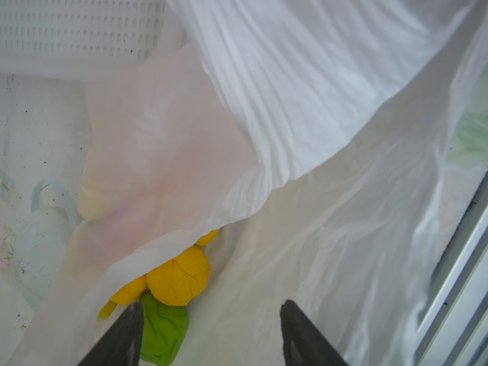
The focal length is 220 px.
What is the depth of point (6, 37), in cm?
30.2
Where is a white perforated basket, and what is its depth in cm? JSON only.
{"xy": [58, 38], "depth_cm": 28.6}
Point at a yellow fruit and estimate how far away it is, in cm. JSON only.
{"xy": [178, 280], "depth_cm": 23.5}
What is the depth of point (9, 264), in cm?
37.0
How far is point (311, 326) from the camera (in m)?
0.08
